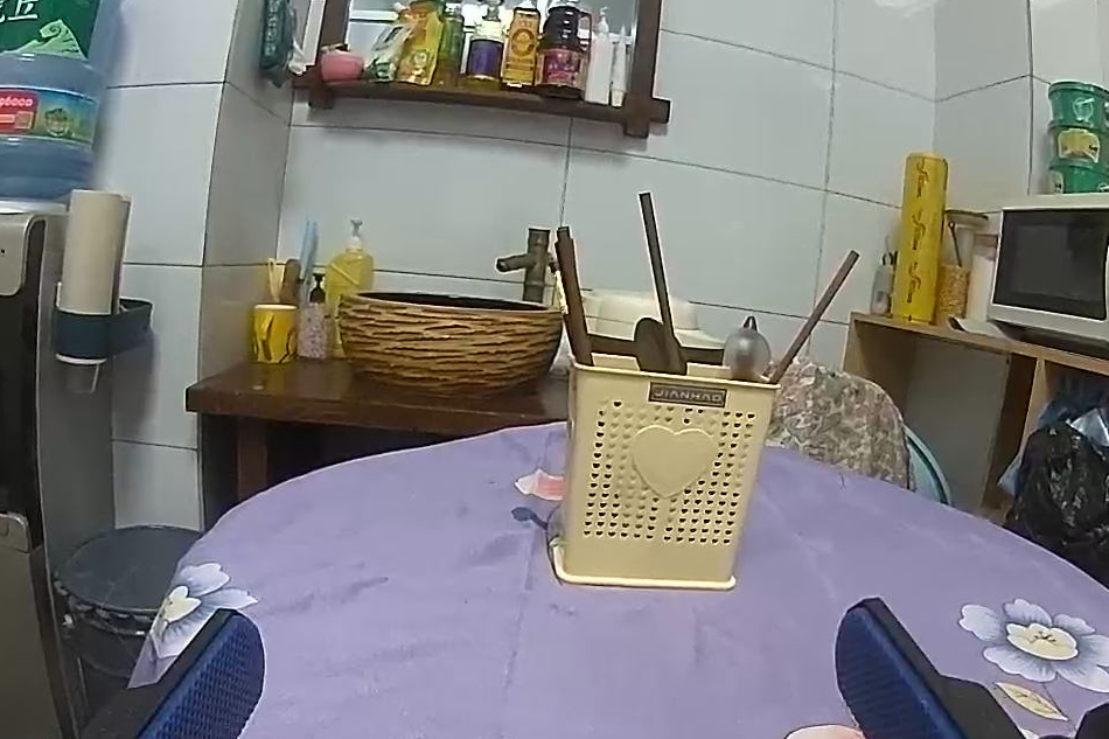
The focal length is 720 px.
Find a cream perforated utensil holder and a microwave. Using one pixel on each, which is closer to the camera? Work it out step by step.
Cream perforated utensil holder: pixel (668, 482), depth ≈ 48.4 cm
Microwave: pixel (1086, 264), depth ≈ 91.1 cm
Compare the depths: 48.4 < 91.1
Answer: cream perforated utensil holder
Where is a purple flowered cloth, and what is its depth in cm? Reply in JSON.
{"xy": [502, 675], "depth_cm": 37.0}
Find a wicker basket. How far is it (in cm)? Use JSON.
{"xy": [450, 334], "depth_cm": 105.1}
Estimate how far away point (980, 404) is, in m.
1.304
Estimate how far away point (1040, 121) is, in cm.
112.8
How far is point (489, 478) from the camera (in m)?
0.699
